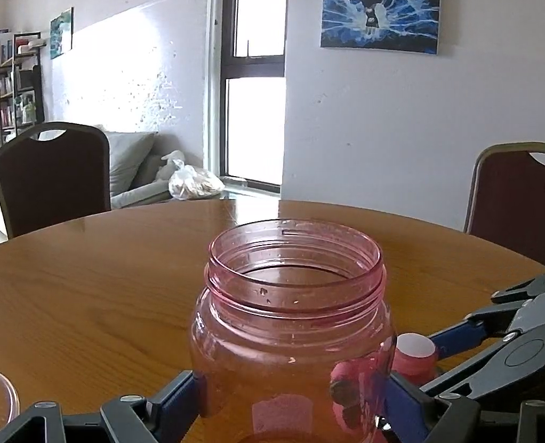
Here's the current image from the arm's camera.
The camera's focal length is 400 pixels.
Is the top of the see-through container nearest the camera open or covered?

Its top is open, with no lid on it.

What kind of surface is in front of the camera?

A brown wooden table

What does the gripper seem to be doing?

It seems to be grasping or reaching for a pink see-through jar.

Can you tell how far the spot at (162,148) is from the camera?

The depth is 213.8 centimeters.

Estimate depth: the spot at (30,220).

Its depth is about 104.9 centimeters.

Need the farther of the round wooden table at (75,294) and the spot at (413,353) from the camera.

the round wooden table

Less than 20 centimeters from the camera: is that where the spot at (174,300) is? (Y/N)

N

